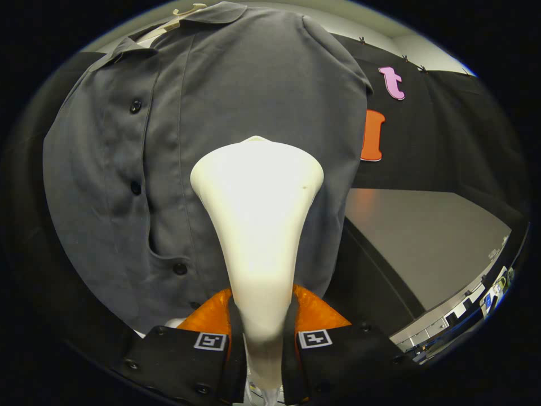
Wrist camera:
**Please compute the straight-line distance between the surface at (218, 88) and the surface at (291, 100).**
about 2.9in

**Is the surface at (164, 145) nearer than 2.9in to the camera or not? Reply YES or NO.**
NO

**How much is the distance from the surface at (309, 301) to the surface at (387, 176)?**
about 43.2in

